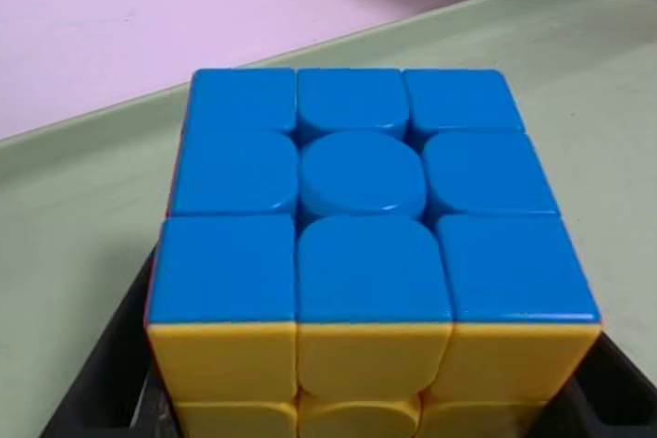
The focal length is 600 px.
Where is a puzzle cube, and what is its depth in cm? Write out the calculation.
Location: (375, 314)
Edge pixels: (153, 280), (585, 280)
Size in pixels = 585 - 153 = 432 px
Physical size ≈ 5.8 cm
Depth = focal length · physical size / size in pixels = 600 · 5.8 / 432 = 8.1 cm
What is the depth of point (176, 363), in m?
0.082
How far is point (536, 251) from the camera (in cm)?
8.3
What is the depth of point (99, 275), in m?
0.144
